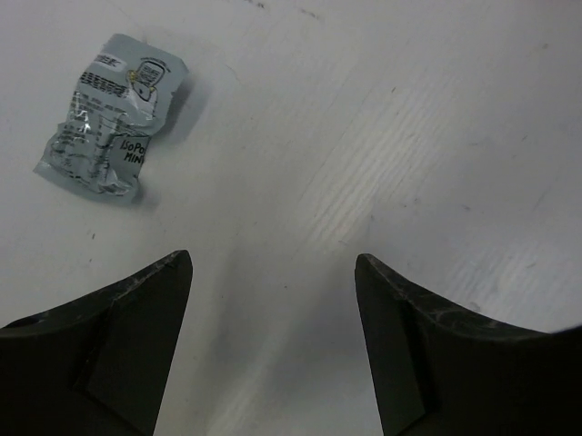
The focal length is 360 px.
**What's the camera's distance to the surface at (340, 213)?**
about 0.184 m

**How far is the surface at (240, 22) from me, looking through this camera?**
about 0.200 m

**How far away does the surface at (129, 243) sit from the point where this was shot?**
about 0.213 m

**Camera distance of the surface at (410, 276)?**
about 0.175 m

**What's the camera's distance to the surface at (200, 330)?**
about 0.201 m

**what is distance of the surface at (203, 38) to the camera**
about 0.205 m

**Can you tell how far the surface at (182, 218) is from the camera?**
about 0.205 m

